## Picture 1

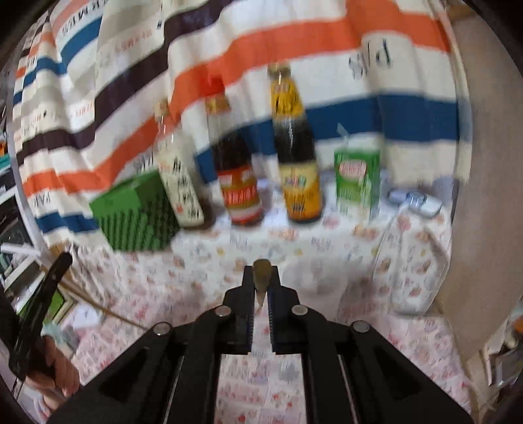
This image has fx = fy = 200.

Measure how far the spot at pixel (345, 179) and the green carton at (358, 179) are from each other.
~2.3 cm.

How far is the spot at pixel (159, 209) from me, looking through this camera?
~33.8 cm.

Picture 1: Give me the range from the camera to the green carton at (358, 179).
~26.6 cm.

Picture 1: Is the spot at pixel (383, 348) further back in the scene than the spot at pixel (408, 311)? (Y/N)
N.

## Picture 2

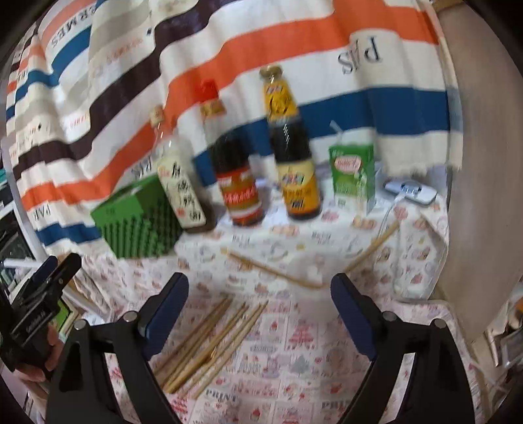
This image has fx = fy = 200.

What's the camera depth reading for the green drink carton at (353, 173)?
~27.5 cm.

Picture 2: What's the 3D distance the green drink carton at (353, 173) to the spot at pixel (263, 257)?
~20.7 cm.

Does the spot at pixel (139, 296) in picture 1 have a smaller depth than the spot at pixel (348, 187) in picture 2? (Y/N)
N.

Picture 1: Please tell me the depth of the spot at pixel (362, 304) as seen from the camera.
~30.8 cm.

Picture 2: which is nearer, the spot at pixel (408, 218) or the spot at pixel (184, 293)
The spot at pixel (184, 293).

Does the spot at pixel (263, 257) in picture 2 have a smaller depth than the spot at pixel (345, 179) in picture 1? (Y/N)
N.

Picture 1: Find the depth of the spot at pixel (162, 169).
~31.3 cm.

